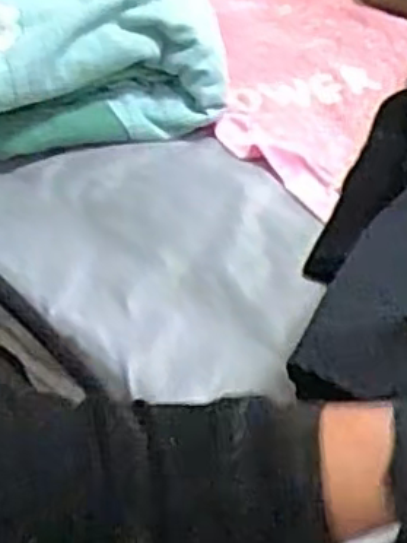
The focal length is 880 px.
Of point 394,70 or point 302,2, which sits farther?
point 302,2

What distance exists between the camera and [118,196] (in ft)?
2.079

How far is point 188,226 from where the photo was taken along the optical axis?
0.619 meters

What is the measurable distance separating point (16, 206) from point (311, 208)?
210 mm

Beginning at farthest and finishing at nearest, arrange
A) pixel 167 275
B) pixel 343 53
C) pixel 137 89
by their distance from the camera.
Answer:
pixel 343 53 > pixel 137 89 > pixel 167 275

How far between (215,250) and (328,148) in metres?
0.128

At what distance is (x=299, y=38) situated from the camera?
760mm

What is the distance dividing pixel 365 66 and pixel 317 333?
33.8 centimetres

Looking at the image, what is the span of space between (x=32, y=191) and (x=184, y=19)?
17.0 centimetres

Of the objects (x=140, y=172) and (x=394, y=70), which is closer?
(x=140, y=172)

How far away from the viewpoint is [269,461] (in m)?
0.384

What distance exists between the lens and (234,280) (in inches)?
23.49

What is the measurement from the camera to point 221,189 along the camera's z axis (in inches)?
24.96

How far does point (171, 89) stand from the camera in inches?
26.44

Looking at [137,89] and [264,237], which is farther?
[137,89]

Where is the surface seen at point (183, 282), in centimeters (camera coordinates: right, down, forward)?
(-1.4, 0.7, 60.0)

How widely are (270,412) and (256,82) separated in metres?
0.406

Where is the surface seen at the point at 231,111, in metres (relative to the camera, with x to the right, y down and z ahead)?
(0.022, -0.124, 0.671)

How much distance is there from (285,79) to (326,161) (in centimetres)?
12.7

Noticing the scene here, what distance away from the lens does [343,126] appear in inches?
26.84

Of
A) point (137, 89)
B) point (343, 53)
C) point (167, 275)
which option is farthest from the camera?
point (343, 53)

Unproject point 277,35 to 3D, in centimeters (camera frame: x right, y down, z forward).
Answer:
(6.7, -21.0, 76.4)

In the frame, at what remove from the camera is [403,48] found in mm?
730
